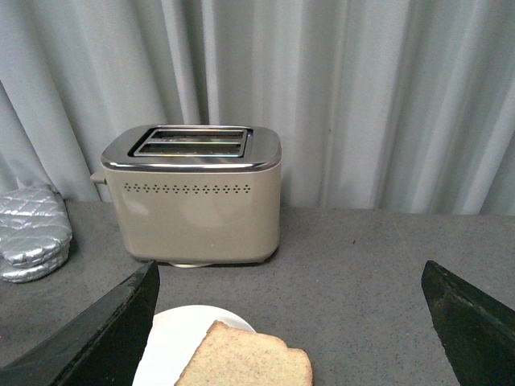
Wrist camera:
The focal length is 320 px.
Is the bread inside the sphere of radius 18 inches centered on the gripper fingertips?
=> yes
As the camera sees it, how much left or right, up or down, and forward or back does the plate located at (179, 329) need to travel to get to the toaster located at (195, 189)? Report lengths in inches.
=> right: 0.7 inches, up: 7.1 inches, forward: 0.6 inches
